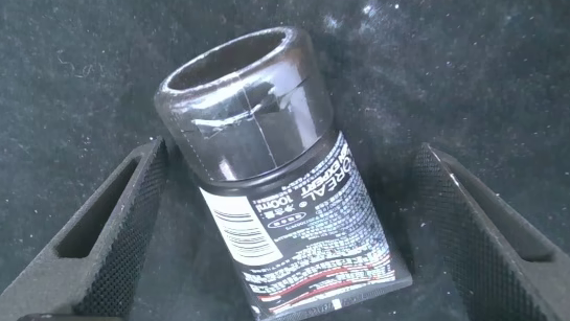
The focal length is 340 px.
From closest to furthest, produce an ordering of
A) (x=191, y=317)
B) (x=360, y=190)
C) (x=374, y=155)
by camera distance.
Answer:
(x=360, y=190), (x=374, y=155), (x=191, y=317)

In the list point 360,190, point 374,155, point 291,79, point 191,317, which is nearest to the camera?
point 291,79

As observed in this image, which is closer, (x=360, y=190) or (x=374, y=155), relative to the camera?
(x=360, y=190)

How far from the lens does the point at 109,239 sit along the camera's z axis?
0.077m

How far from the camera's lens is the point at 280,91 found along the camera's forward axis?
0.083m

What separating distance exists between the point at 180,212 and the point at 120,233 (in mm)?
56

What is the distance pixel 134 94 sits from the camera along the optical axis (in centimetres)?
12.0

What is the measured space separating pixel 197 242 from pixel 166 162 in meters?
0.039

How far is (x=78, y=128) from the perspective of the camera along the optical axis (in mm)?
123

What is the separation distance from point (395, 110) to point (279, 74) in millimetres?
62

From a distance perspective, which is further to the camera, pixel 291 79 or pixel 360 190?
pixel 360 190

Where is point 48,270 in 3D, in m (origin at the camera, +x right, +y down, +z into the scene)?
(-0.050, 0.023, 0.068)

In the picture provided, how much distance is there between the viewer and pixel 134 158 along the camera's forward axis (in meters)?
0.109

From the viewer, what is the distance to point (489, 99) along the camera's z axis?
0.422 ft

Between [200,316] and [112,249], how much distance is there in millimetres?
97

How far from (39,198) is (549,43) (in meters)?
0.200

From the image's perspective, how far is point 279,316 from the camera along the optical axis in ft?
0.455

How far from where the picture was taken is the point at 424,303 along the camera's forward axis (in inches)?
6.33

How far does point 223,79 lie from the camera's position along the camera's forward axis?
81 millimetres

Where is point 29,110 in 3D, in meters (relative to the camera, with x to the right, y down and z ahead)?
(-0.095, -0.019, 0.120)

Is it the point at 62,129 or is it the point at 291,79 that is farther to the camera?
the point at 62,129

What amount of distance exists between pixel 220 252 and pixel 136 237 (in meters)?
0.059

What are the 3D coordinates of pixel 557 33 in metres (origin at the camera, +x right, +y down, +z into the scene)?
(0.093, -0.043, 0.122)
